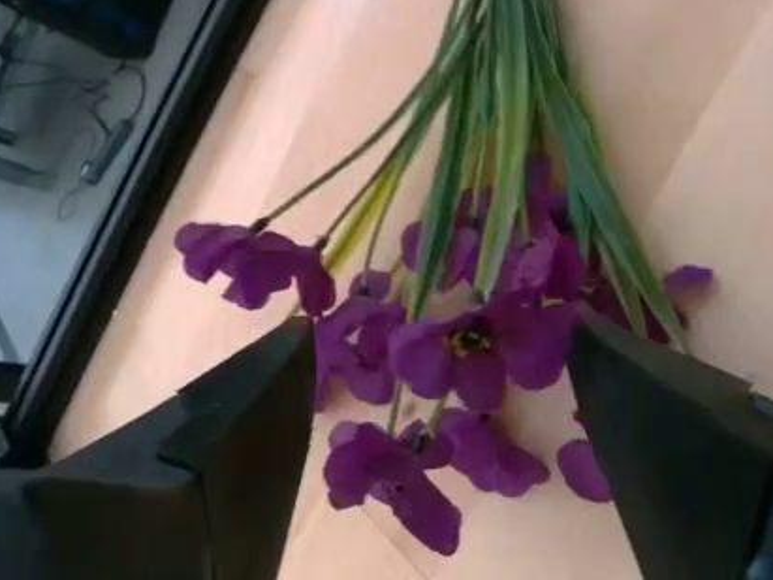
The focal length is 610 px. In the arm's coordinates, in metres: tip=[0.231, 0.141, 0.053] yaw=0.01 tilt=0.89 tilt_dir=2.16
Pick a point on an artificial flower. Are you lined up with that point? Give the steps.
Artificial flower: pixel (504, 469)
Where the gripper would land, going straight down: (529, 379)
Gap right in the image: about -0.016 m
Gap up in the image: about -0.019 m
Image right, in the arm's axes = (cos(yaw), sin(yaw)) = (cos(0.01), sin(0.01)) = (1.000, 0.010)
Image up, in the arm's axes = (-sin(yaw), cos(yaw)) = (-0.010, 1.000)
Move = gap right * image right + gap up * image up = -0.016 * (1.000, 0.010) + (-0.019) * (-0.010, 1.000) = (-0.016, -0.019) m
Goal = tip + move = (0.231, 0.141) + (-0.016, -0.019) = (0.215, 0.122) m
Distance to move = sqrt((-0.016)^2 + (-0.019)^2) = 0.025 m
Lined up (within 0.02 m)? 0.025 >= 0.02, so no
